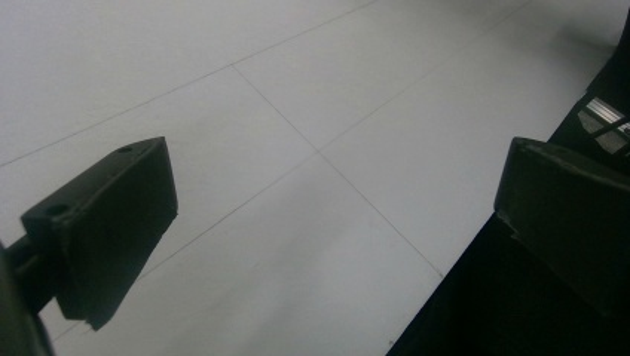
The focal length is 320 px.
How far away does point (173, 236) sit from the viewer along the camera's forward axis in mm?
166

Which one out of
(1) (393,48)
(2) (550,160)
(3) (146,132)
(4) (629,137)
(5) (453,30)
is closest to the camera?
(2) (550,160)

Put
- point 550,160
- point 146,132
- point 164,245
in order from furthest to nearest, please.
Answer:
1. point 146,132
2. point 164,245
3. point 550,160

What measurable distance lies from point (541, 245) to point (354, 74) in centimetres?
21.0

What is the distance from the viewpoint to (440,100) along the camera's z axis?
0.864 ft

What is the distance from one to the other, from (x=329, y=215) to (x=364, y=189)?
32 mm

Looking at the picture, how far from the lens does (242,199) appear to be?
0.607ft

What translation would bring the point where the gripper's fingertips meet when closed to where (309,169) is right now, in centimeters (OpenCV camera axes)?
(-0.8, -0.1, 9.7)

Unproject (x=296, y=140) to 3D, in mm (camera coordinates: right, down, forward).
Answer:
(-12, -25, 213)

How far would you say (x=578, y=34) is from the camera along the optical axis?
36.8cm

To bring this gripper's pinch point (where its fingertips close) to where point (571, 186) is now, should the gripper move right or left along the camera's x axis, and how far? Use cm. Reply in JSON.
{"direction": "right", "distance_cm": 4.5}

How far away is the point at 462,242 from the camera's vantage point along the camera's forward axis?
20.3 cm

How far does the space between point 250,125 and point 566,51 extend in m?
0.36

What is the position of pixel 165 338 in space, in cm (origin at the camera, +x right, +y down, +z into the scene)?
(-6.7, 7.2, 14.4)

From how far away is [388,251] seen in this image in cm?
18.9

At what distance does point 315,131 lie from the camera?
0.22 meters

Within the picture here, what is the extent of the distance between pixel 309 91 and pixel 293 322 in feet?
0.51

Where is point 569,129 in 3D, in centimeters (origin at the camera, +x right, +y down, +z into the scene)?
(24.1, -4.6, 30.2)

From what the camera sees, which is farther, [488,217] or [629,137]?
[629,137]

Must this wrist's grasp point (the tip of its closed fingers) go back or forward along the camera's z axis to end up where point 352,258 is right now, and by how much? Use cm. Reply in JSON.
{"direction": "forward", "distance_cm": 7.4}

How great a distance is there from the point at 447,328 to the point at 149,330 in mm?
151

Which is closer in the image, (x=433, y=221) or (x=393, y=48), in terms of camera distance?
(x=433, y=221)

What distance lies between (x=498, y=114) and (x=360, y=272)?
0.19 m

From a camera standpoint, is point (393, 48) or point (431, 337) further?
point (393, 48)

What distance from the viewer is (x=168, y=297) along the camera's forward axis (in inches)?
6.00

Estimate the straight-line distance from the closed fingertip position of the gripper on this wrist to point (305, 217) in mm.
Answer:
85

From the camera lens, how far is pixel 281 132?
0.21m
